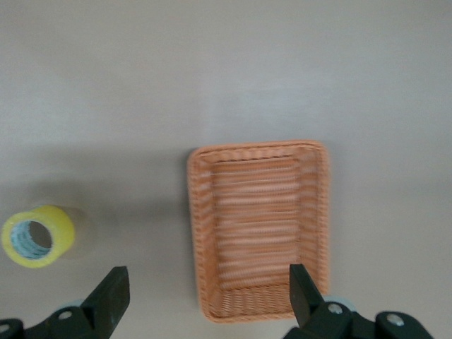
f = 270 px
the basket at (x=258, y=194), width 24.5 centimetres
Looking at this photo, what's the depth of the basket at (x=258, y=194)? 54.3 centimetres
From the tape at (x=33, y=251), how far is the basket at (x=258, y=194)? 45.6 centimetres
